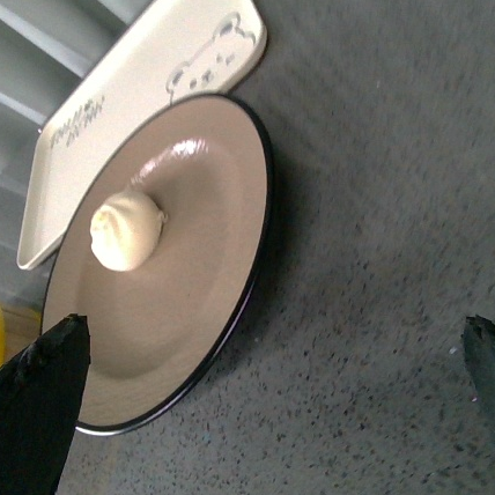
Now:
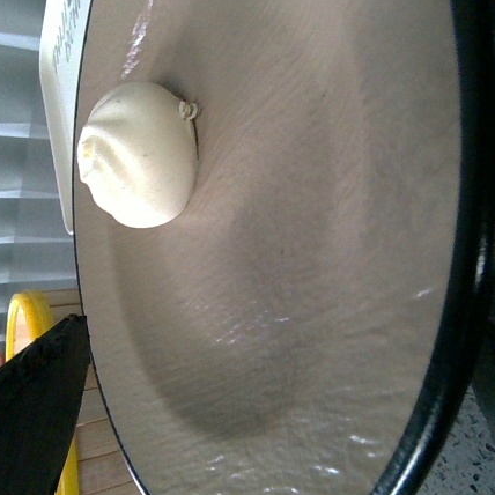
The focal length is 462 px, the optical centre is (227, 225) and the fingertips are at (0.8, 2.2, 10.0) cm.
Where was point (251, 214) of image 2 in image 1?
[178, 275]
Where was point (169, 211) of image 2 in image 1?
[133, 264]
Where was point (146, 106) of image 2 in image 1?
[142, 207]
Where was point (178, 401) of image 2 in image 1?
[102, 366]
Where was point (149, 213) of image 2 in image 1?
[122, 262]
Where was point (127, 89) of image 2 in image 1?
[135, 194]
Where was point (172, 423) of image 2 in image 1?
[95, 376]
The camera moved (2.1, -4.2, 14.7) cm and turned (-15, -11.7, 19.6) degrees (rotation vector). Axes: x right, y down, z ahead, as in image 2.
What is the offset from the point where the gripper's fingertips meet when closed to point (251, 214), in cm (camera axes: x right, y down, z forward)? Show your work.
Match in image 1: (178, 275)
Lens distortion: small
Without the rotation = (178, 275) rotated by (15, 11.7, -19.6) degrees = (270, 153)
Disparity in y = 153 − 214 = -61 px
Pixels from centre = 153 − 225 = -72 px
Depth = (focal length × move down − pixels from centre × move ahead) ÷ disparity = (462 × (-4.2) − (-72) × 14.7) ÷ (-61) = (-1940.4 − (-1058.4)) ÷ (-61) = -882 ÷ (-61) = 14.5 cm
Right of the camera = (x − centre x) × depth ÷ focal length = (251 − 227) × 14.5 ÷ 462 = 0.8 cm
Down from the camera = (y − centre y) × depth ÷ focal length = (214 − 225) × 14.5 ÷ 462 = -0.3 cm
From the fingertips = (right, down, depth) − fingertips = (0.8, -0.3, 14.5) − (0.8, 2.2, 10.0) = (0.0, -2.5, 4.5) cm
Between the fingers? no
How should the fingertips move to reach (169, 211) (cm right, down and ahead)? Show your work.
Match in image 1: (133, 264)
Lens distortion: small
Without the rotation = (133, 264) rotated by (15, 11.7, -19.6) degrees = (225, 158)
Disparity in x = 225 − 169 = 56 px
Pixels from centre = 225 − 227 = -2 px
Depth = (focal length × move right − pixels from centre × move ahead) ÷ disparity = (462 × 2.1 − (-2) × 14.7) ÷ 56 = (970.2 − (-29.4)) ÷ 56 = 999.6 ÷ 56 = 17.9 cm
Right of the camera = (x − centre x) × depth ÷ focal length = (169 − 227) × 17.9 ÷ 462 = -2.2 cm
Down from the camera = (y − centre y) × depth ÷ focal length = (211 − 225) × 17.9 ÷ 462 = -0.5 cm
From the fingertips = (right, down, depth) − fingertips = (-2.2, -0.5, 17.9) − (0.8, 2.2, 10.0) = (-3.0, -2.7, 7.9) cm
Between the fingers? no
